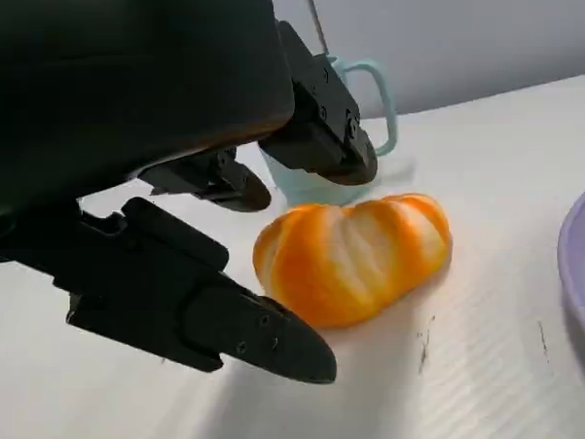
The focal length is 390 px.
How distant is the surface at 472,427 from the orange-and-white striped bread near 352,255? A rough figure will do.
8 cm

Work out how far the surface at 383,279 is from the camera's viewpoint. A rough figure will do.
18 cm

Find the depth of the surface at 472,427. A rough figure will do.
13 cm

How much more distant than the surface at 255,70 is the surface at 431,93? A rough figure will do.
35 cm

quick q: the orange-and-white striped bread near 352,255 under 10 cm from the cam? Answer yes or no.
no

The surface at 237,246 vs the surface at 348,328: is the first one farther from the camera? Answer yes or no.
yes

What's the camera's distance to the surface at 149,390? A rough figure will do.
20 cm

